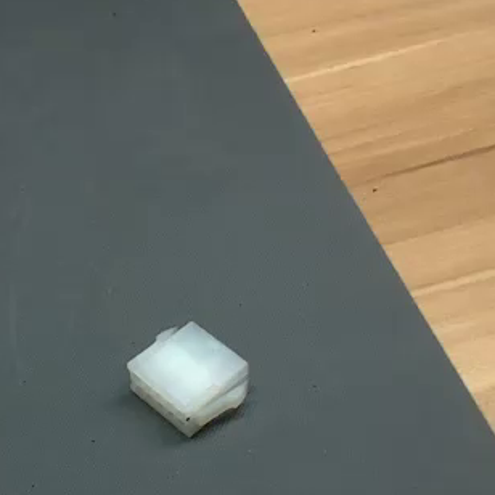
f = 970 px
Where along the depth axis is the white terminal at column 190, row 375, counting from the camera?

The camera is 264 mm from the white terminal at column 190, row 375.

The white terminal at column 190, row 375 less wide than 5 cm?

yes

